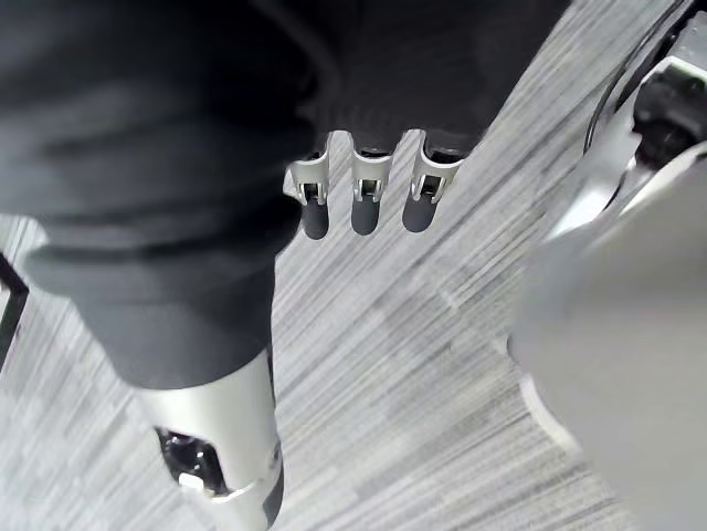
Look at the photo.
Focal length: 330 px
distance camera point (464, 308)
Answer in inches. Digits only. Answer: 22.2
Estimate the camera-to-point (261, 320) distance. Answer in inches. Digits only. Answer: 2.6
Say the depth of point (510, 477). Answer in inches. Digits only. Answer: 22.9
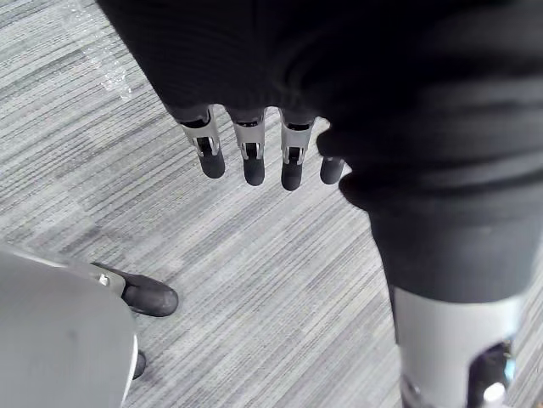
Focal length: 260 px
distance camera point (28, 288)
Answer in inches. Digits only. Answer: 5.4
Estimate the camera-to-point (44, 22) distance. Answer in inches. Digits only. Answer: 17.2
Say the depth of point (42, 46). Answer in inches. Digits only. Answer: 17.3
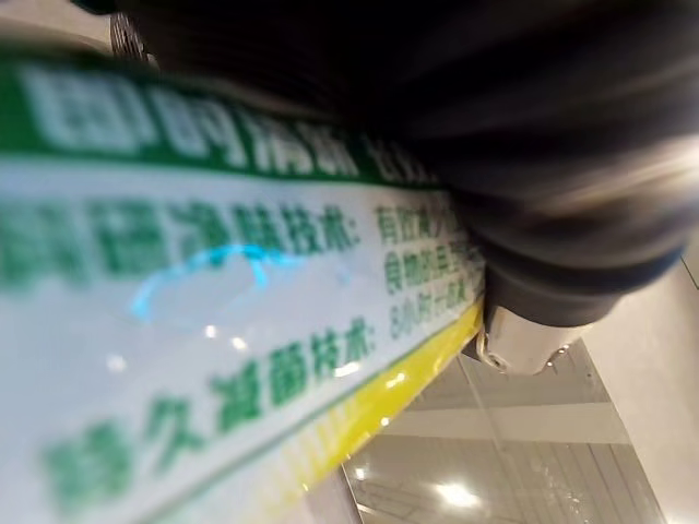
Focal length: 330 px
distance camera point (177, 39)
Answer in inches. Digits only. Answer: 2.4
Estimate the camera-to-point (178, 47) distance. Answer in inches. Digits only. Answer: 2.4
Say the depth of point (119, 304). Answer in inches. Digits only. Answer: 1.6
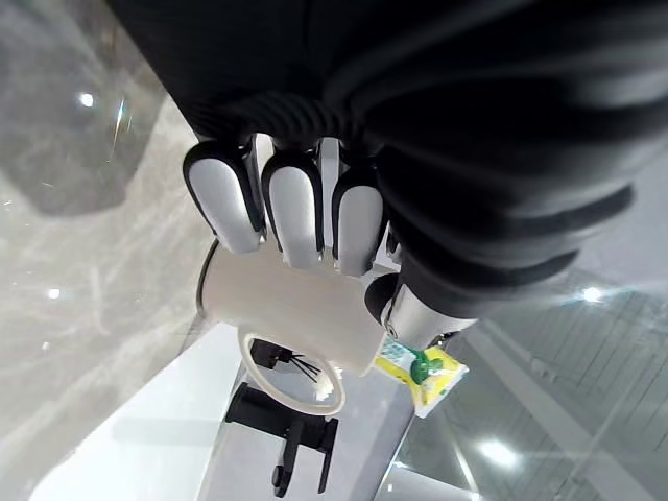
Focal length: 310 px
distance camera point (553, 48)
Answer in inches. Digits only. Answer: 1.5
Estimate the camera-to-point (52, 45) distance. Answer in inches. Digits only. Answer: 2.8
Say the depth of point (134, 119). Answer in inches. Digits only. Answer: 4.0
